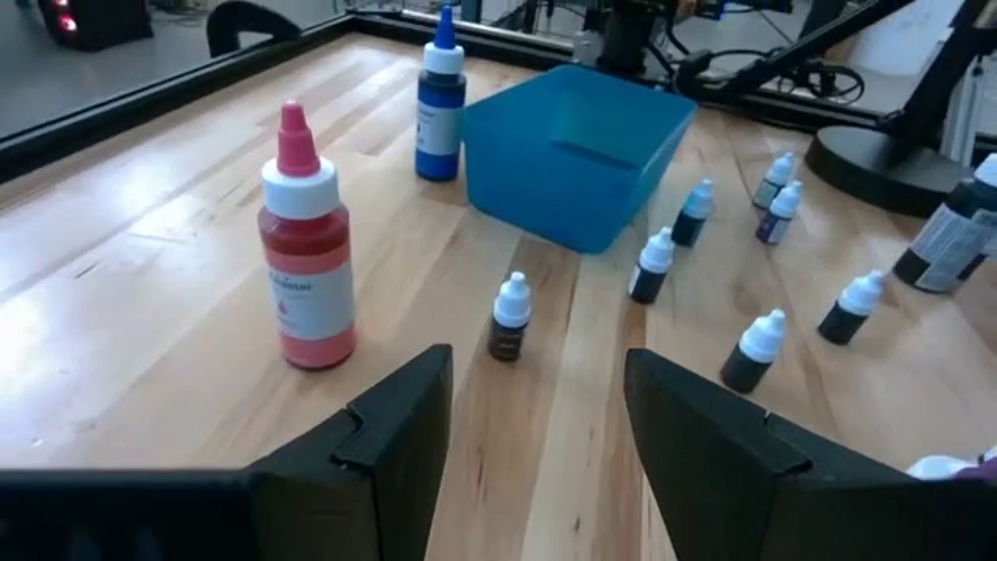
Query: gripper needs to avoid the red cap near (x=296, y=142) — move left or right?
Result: Right.
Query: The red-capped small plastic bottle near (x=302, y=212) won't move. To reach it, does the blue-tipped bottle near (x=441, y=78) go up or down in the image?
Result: Down.
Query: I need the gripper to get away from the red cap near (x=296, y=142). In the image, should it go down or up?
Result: Down.
